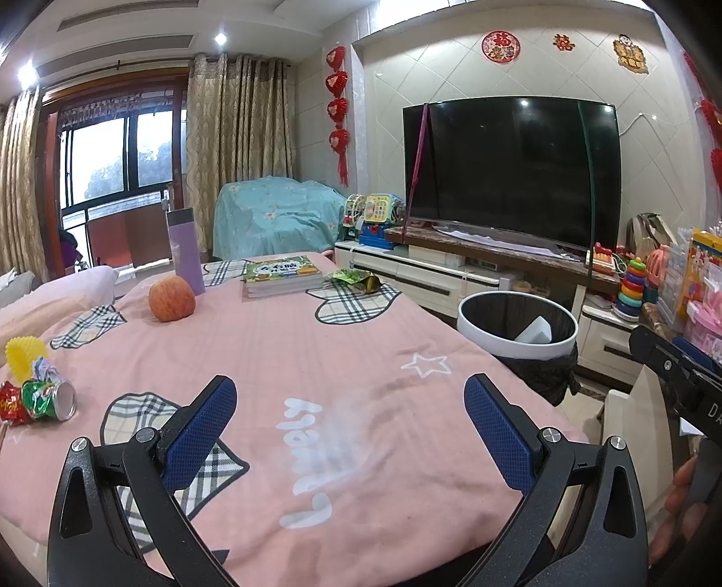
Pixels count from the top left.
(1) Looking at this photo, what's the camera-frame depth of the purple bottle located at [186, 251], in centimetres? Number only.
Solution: 51.9
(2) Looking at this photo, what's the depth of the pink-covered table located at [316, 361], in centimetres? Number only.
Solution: 33.4
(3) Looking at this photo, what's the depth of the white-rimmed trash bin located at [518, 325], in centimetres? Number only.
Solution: 45.2
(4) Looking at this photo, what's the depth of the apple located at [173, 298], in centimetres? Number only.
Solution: 43.2
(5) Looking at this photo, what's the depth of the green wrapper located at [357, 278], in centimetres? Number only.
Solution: 55.9
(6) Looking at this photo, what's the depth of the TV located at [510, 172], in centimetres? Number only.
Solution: 106.4
